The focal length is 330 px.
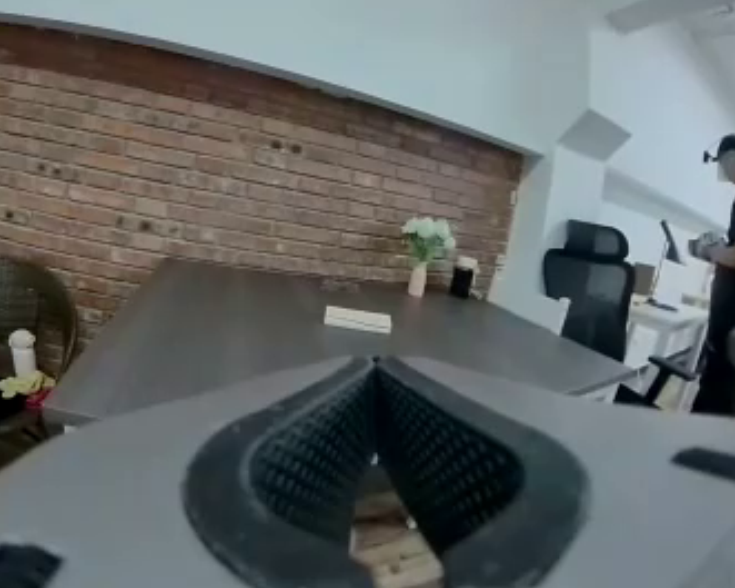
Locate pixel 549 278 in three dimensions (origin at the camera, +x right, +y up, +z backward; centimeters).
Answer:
(75.4, 3.4, -132.1)

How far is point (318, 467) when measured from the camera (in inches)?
3.58

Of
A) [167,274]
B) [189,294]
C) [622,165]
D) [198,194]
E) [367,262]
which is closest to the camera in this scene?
[189,294]

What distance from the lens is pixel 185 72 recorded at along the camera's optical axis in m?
0.835

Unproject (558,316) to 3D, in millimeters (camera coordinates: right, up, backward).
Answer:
(634, -101, -1070)

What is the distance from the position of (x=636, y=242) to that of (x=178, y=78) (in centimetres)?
257.4

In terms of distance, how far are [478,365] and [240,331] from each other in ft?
1.676

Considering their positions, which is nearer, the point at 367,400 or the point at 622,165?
the point at 367,400

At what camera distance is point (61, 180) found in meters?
0.817

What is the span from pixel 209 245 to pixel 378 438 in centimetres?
109.7

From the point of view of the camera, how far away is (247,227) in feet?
3.554

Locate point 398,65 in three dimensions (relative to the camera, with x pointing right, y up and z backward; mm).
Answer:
(109, 755, -937)

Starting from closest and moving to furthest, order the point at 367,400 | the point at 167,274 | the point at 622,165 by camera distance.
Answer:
1. the point at 367,400
2. the point at 167,274
3. the point at 622,165

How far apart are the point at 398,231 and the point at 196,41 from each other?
969 millimetres

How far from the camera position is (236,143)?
38.48 inches

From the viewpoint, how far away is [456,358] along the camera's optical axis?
0.770 m

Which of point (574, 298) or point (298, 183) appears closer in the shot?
point (298, 183)

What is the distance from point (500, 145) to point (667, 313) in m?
1.359

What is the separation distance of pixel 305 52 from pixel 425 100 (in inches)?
17.68

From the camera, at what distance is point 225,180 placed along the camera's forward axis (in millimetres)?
1007

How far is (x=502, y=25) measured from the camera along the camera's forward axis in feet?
3.327

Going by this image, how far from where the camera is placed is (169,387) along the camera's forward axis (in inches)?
18.07
